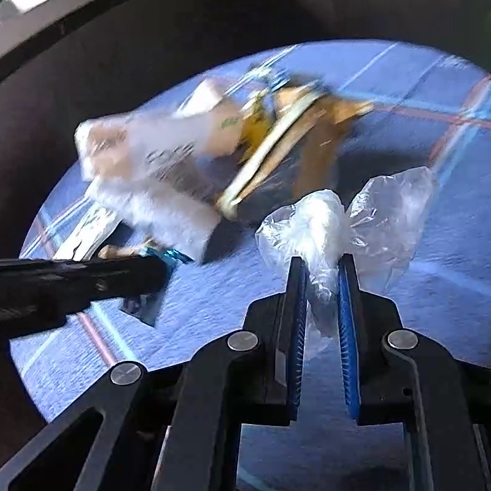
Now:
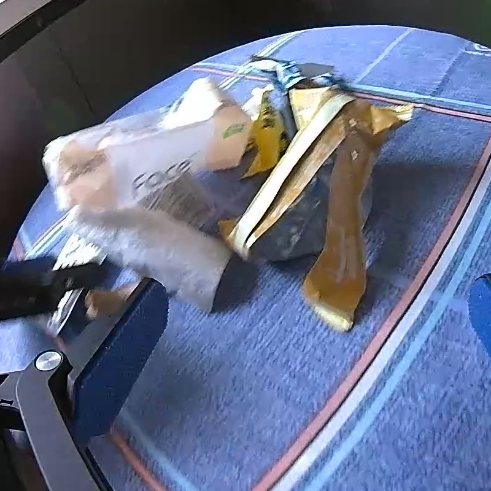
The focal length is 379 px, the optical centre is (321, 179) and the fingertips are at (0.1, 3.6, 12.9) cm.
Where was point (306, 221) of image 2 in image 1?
[281, 190]
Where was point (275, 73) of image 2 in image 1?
[268, 79]
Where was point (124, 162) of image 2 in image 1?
[139, 142]
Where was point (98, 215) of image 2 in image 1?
[116, 184]
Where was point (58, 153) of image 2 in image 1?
[87, 131]
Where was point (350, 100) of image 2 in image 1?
[320, 97]
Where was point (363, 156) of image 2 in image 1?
[330, 143]
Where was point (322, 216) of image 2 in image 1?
[293, 187]
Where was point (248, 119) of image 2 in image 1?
[241, 114]
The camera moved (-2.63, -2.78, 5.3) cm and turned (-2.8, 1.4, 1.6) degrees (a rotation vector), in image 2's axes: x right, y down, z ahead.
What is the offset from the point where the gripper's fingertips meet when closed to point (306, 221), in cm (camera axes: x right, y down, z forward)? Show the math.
Match in image 1: (281, 190)
Lens distortion: small
Without the rotation = (281, 190) rotated by (2.8, -1.4, -1.6) degrees = (272, 173)
Disparity in y = 173 - 221 = -48 px
Pixels from centre = 173 - 179 = -6 px
Depth = (focal length × move down - pixels from centre × move ahead) / disparity = (379 × (-2.78) - (-6) × 5.3) / (-48) = (-1053.62 - (-31.8)) / (-48) = -1021.82 / (-48) = 21.3 cm
Right of the camera = (x - centre x) × depth / focal length = (306 - 321) × 21.3 / 379 = -0.8 cm
Down from the camera = (y - centre y) × depth / focal length = (221 - 179) × 21.3 / 379 = 2.4 cm
Offset = (right, down, depth) - fingertips = (-0.8, 2.4, 21.3) - (0.1, 3.6, 12.9) = (-0.9, -1.2, 8.4) cm
Between the fingers? no
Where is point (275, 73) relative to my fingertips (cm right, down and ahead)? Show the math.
Match in image 1: (268, 79)
Lens distortion: small
Without the rotation = (268, 79) rotated by (2.8, -1.4, -1.6) degrees = (255, 60)
Disparity in x = 255 - 275 = -20 px
Pixels from centre = 255 - 321 = -66 px
Depth = (focal length × move right - pixels from centre × move ahead) / disparity = (379 × (-2.63) - (-66) × 5.3) / (-20) = (-996.77 - (-349.8)) / (-20) = -646.97 / (-20) = 32.3 cm
Right of the camera ≈ -4.1 cm
Down from the camera ≈ -9.4 cm
Offset = (right, down, depth) - fingertips = (-4.1, -9.4, 32.3) - (0.1, 3.6, 12.9) = (-4.2, -13.0, 19.4) cm
Between the fingers? no
